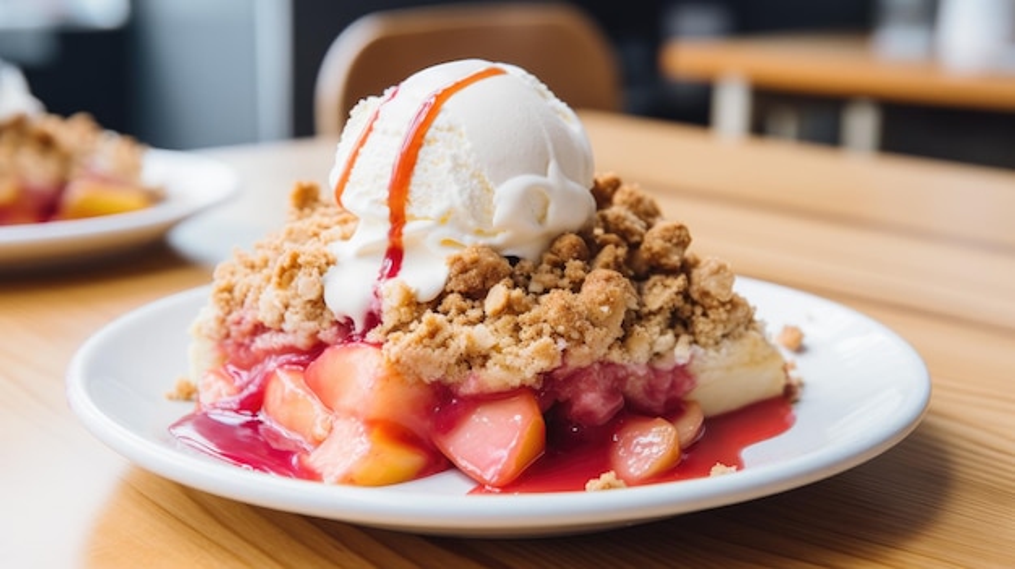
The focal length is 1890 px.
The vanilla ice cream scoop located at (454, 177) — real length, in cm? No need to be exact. 8 cm
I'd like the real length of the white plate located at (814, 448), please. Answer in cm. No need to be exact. 20 cm
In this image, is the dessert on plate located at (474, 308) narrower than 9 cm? No
